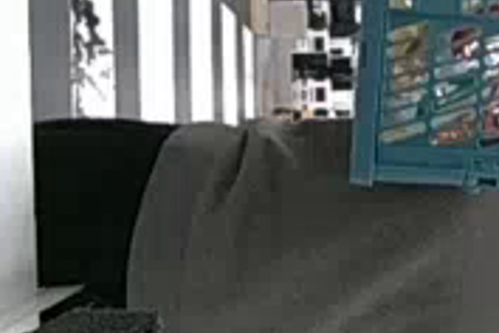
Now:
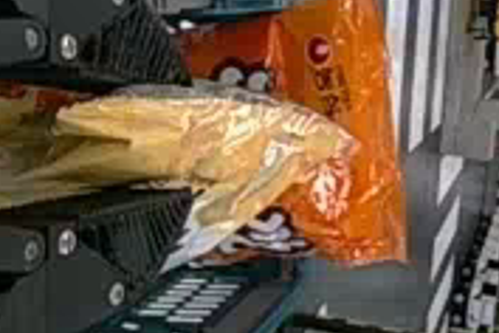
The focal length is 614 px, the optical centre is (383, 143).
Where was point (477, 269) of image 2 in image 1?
out of view
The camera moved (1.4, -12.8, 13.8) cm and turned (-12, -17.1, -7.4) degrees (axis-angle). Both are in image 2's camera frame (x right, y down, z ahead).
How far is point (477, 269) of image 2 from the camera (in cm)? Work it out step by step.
In image 1: out of view, so can't triangulate
Estimated depth ~ 978.9 cm
